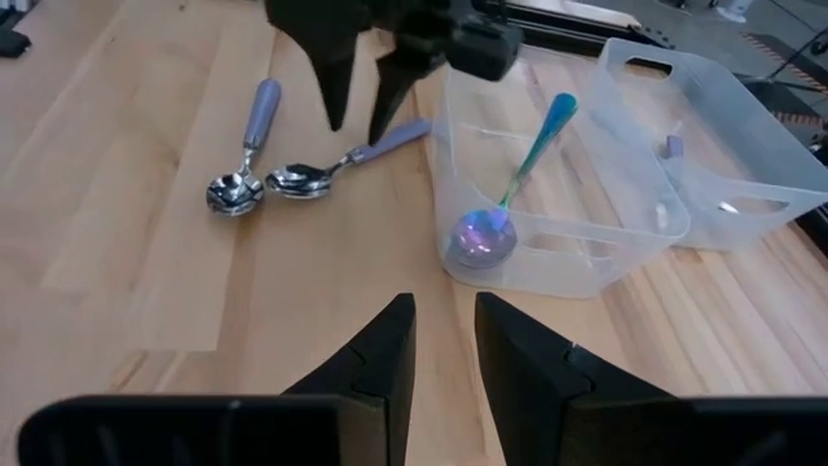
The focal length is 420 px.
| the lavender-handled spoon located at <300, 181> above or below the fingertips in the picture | above |
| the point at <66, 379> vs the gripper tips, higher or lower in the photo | lower |
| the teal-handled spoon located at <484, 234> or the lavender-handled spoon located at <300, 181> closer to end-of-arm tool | the teal-handled spoon |
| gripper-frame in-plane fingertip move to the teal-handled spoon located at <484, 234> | right: 0.033 m and down: 0.032 m |
